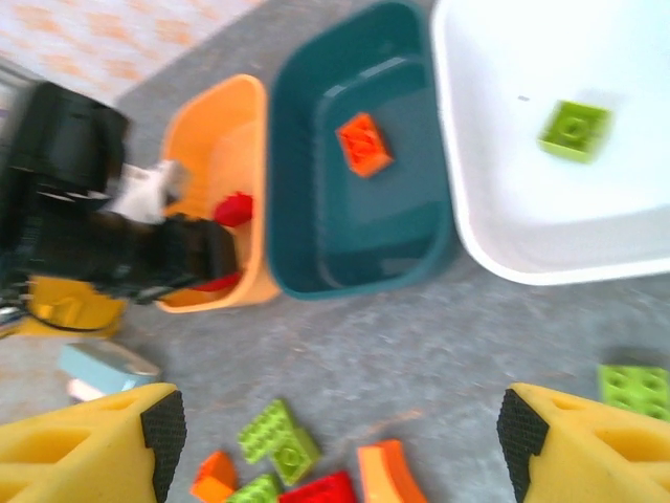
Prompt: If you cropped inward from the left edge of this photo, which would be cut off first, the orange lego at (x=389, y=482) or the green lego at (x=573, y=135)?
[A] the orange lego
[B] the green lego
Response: A

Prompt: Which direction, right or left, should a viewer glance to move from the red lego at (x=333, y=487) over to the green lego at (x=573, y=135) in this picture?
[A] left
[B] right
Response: B

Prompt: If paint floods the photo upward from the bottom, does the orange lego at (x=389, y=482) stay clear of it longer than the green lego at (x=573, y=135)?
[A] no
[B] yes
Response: A

